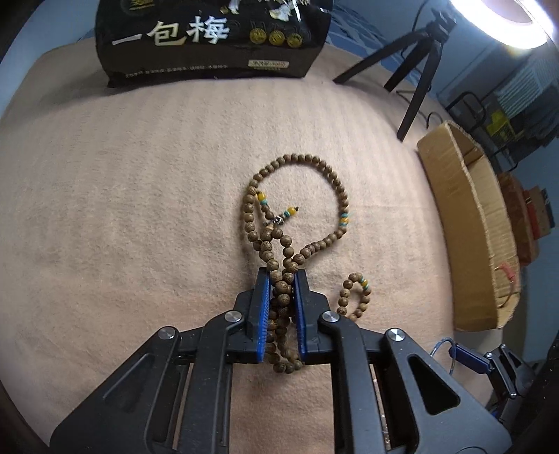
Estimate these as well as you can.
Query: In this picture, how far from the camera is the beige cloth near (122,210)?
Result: Around 12.0 cm.
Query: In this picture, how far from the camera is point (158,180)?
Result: It's 13.4 cm away.
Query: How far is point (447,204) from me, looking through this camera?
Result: The camera is 19.8 cm from point (447,204).
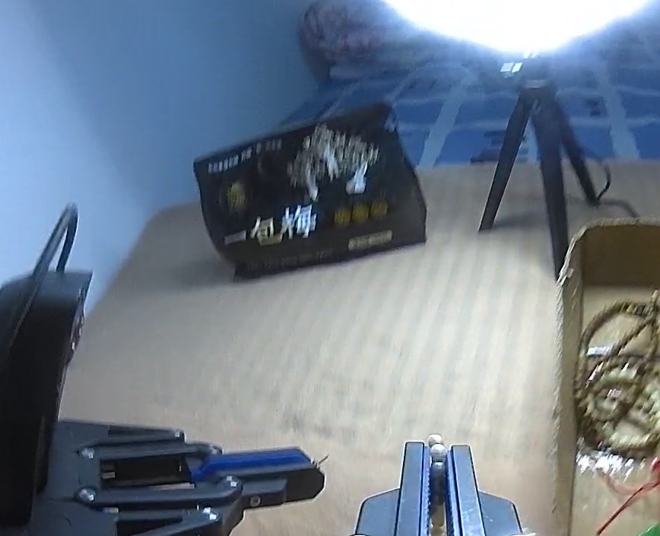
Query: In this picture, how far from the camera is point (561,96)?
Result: Around 73.4 cm.
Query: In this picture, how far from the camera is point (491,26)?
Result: It's 31.9 cm away.
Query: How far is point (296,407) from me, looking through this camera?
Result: The camera is 37.9 cm from point (296,407).
